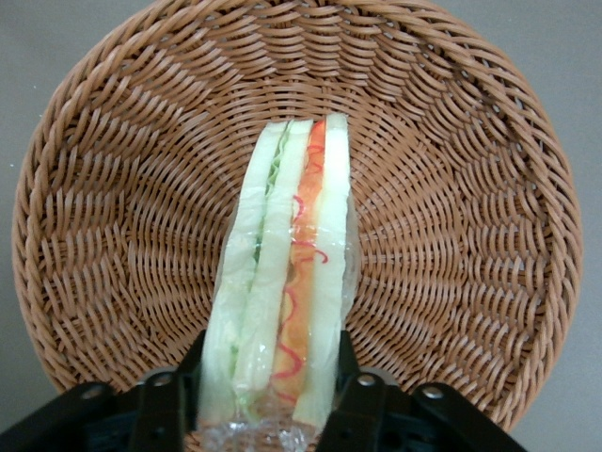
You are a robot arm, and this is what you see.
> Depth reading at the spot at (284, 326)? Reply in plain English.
Around 13.1cm.
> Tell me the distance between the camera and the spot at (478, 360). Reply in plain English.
It's about 21.2cm away.
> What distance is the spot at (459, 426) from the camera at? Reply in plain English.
I'd estimate 9.3cm.
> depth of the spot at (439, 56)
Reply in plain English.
Roughly 17.1cm.
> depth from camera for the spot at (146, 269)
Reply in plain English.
The depth is 23.3cm.
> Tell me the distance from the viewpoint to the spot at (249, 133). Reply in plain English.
The spot at (249, 133) sits about 21.8cm away.
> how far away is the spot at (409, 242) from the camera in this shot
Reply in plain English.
It's about 22.4cm away.
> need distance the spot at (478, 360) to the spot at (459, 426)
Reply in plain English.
I get 13.7cm.
